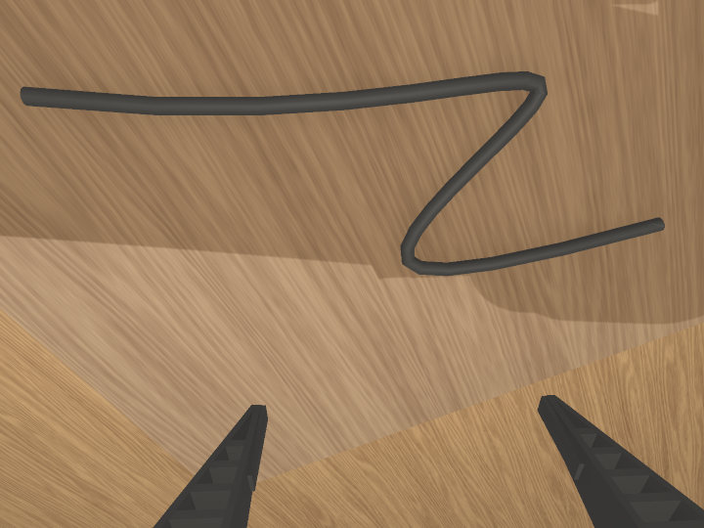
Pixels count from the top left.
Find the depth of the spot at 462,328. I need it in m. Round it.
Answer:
0.23 metres
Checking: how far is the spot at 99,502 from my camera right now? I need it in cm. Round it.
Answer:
139 centimetres
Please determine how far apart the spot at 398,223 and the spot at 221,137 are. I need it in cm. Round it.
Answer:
9 centimetres
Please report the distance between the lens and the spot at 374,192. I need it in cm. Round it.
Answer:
18 centimetres
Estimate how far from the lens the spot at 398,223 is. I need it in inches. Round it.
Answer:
8 inches
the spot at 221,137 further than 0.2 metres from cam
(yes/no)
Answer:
No
